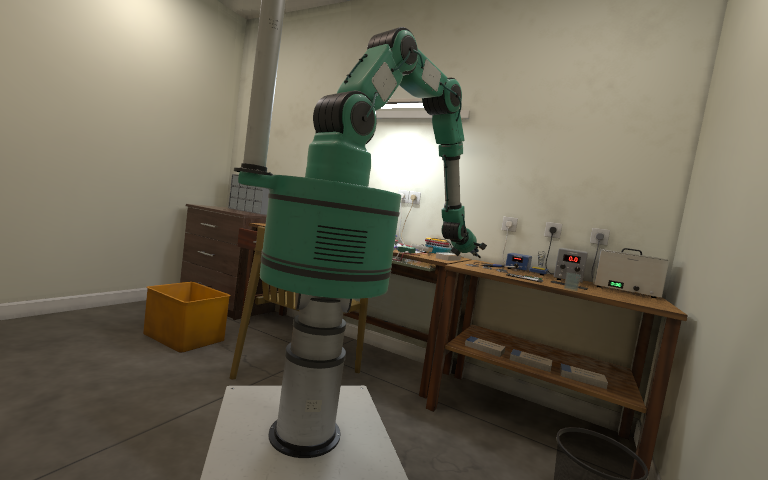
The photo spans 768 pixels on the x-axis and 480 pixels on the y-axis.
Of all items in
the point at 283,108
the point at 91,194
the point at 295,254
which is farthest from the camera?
the point at 283,108

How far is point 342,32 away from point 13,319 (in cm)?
288.2

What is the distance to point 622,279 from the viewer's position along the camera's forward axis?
1.700 metres

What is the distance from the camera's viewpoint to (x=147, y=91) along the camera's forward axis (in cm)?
263.9

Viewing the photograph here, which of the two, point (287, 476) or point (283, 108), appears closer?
point (287, 476)

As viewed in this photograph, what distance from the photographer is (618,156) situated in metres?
1.896

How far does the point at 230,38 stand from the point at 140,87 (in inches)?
37.41

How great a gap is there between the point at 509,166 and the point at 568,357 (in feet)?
3.653

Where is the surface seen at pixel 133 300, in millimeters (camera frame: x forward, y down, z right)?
(2779, 468, -1938)

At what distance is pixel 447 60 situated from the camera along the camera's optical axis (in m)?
2.344

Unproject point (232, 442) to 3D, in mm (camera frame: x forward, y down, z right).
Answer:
(930, 524, -392)

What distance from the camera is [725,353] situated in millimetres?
1046

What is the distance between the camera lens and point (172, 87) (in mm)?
2786

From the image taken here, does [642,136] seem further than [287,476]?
Yes

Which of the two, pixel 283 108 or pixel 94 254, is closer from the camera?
pixel 94 254

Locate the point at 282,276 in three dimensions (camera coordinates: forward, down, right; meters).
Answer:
(0.819, 0.083, -0.231)

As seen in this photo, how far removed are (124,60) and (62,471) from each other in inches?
98.80

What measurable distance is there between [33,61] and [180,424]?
88.87 inches

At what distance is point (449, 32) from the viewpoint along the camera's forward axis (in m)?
2.338

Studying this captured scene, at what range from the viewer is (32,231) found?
7.258 ft

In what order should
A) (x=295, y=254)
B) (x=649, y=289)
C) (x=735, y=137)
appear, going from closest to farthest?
(x=295, y=254) → (x=735, y=137) → (x=649, y=289)

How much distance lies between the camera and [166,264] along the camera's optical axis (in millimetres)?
2972

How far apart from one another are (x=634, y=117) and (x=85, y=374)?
3004 mm
